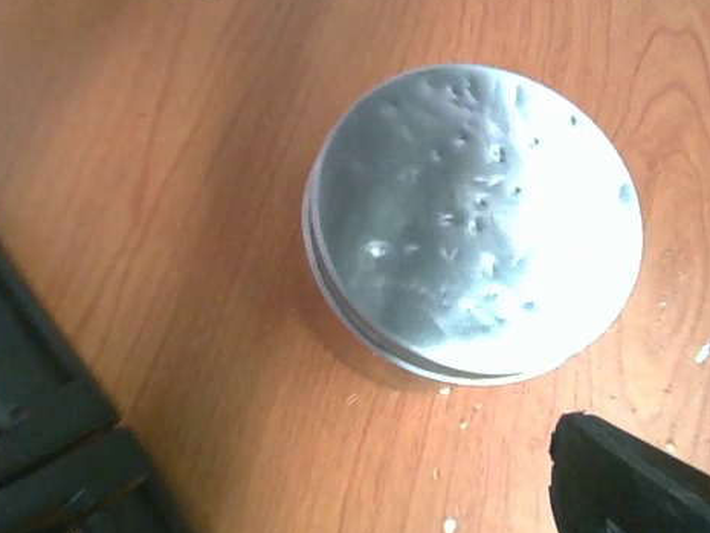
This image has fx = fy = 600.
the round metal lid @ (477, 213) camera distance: 15 cm
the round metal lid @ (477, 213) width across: 8 cm
